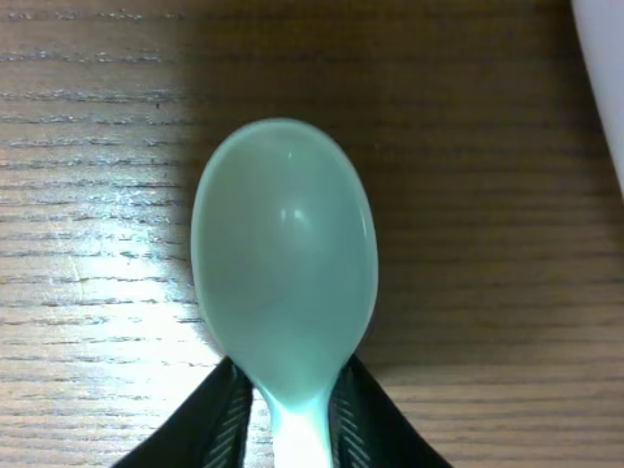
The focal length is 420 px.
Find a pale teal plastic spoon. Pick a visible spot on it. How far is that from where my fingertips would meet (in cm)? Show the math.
Where the fingertips would meet: at (286, 387), depth ~ 9.5 cm
Pale teal plastic spoon: at (284, 251), depth ~ 7.6 cm
Ahead = object depth - fingertip depth = 7.6 - 9.5 = -1.9 cm
Right of the fingertips ~ 0.0 cm
Down from the fingertips ~ -3.1 cm
Distance = sqrt(ahead**2 + right**2 + down**2) = sqrt((-1.9)**2 + 0.0**2 + (-3.1)**2) = 3.6 cm
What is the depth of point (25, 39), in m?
0.067
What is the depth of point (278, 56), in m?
0.067
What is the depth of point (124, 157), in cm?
7.5
